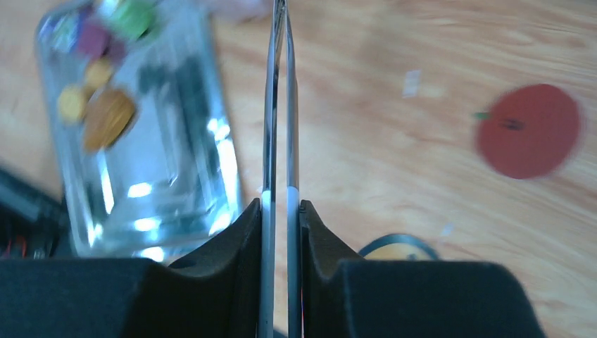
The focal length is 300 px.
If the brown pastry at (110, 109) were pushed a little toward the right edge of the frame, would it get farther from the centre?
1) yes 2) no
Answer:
2) no
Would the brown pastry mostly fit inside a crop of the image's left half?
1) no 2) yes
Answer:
2) yes
